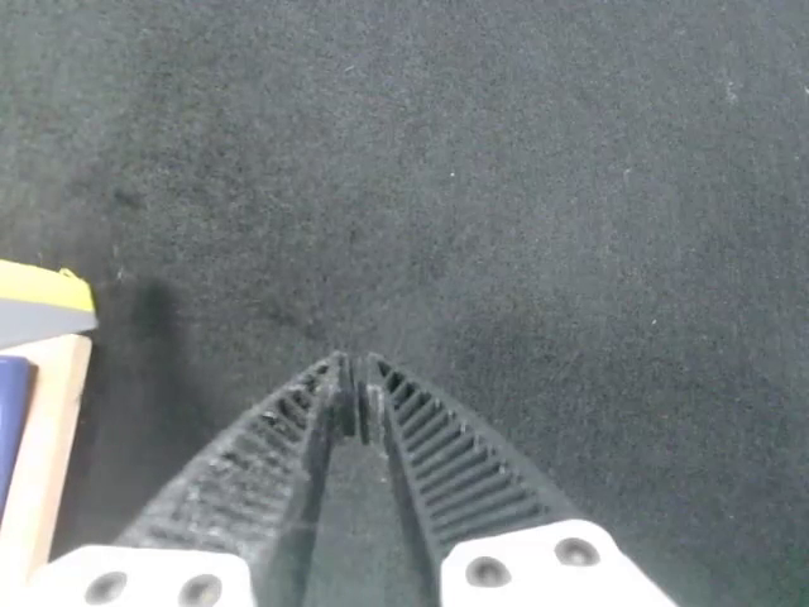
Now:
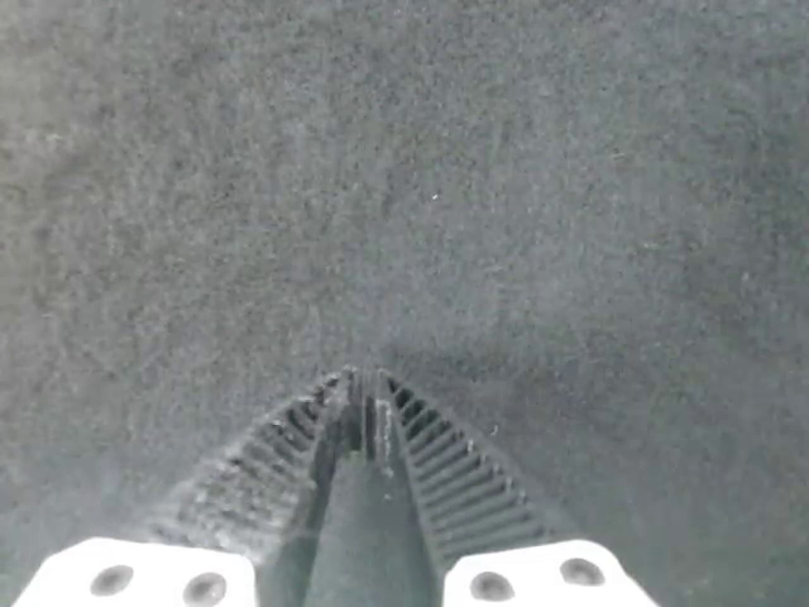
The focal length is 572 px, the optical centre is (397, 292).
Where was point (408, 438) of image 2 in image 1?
moved
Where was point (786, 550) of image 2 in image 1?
out of view
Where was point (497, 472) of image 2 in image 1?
moved
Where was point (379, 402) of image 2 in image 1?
moved
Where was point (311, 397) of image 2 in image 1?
moved
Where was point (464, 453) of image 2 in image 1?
moved
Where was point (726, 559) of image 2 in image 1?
out of view
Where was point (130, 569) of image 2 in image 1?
on the gripper
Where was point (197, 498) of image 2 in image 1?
moved
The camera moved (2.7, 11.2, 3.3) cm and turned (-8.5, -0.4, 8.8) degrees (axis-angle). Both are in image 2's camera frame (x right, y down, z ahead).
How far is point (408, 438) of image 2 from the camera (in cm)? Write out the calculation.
In image 1: it moved, so can't triangulate
Depth ≈ 11.0 cm
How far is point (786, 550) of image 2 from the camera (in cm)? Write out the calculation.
In image 1: out of view, so can't triangulate
Depth ≈ 12.7 cm
